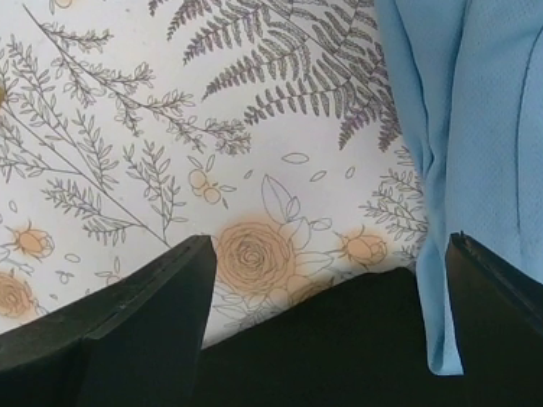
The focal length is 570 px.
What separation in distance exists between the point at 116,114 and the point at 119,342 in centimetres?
20.4

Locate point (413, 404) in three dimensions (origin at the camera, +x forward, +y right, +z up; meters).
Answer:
(0.277, 0.070, -0.099)

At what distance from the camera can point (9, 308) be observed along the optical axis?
32.9cm

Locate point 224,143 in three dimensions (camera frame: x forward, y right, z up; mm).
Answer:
(269, -21, 28)

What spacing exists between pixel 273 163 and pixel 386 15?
0.085 meters

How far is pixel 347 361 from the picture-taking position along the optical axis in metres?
0.278

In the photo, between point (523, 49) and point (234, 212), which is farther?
point (234, 212)

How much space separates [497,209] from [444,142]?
3.6 cm

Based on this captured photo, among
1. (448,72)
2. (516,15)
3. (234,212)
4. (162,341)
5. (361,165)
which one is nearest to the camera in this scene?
(162,341)

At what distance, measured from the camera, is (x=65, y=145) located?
0.943 ft

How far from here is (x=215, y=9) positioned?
24.9 centimetres

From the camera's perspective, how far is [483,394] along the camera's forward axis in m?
0.111

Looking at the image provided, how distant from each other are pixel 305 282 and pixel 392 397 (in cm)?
7.1

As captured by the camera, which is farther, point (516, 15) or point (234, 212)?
point (234, 212)

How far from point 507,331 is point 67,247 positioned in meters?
0.259

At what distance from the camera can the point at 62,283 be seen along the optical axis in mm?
316

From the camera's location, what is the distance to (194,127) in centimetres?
27.0

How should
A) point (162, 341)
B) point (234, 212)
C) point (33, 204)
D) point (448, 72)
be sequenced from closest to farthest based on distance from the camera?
point (162, 341) < point (448, 72) < point (234, 212) < point (33, 204)

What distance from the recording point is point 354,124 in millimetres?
253

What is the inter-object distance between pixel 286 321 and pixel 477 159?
0.124 meters

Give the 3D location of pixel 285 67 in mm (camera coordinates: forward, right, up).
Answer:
(251, 6, 61)

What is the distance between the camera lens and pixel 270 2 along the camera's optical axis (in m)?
0.243
